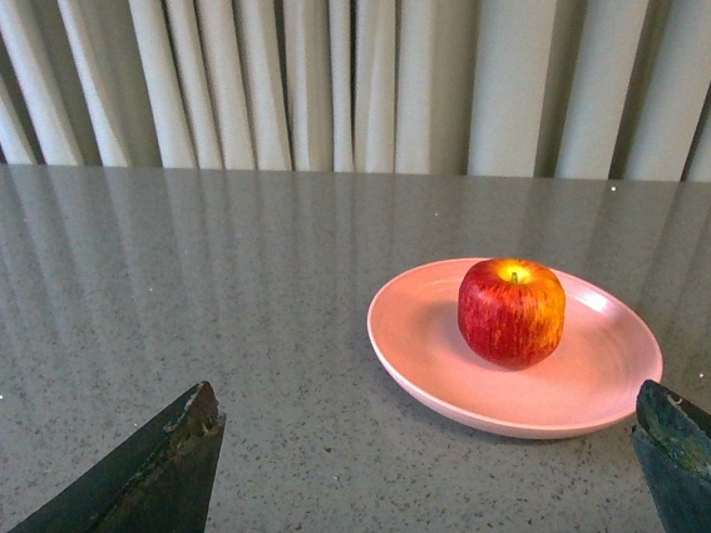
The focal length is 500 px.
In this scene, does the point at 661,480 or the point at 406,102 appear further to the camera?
the point at 406,102

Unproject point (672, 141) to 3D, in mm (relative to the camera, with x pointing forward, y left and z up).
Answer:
(670, -434, 172)

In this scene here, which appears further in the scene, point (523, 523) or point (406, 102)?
point (406, 102)

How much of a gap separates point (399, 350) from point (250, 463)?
124 mm

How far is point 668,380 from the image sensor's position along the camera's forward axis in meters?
0.329

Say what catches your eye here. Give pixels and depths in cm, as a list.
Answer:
- apple (512, 311): 30.1 cm
- plate (600, 376): 31.9 cm

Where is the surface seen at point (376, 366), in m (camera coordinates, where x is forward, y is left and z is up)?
(0.341, -0.015, -0.069)

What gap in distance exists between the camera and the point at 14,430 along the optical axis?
0.949 ft

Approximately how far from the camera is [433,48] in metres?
0.636

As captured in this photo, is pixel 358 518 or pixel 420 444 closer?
pixel 358 518

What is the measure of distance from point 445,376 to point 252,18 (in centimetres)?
51.8

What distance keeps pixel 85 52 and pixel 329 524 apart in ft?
2.200

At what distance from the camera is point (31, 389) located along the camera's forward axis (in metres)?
0.321

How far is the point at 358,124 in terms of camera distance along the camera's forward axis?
0.697 m

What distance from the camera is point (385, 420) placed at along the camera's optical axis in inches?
11.62

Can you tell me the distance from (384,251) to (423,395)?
0.242m

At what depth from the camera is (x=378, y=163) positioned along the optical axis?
0.718 meters

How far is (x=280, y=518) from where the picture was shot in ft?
0.780
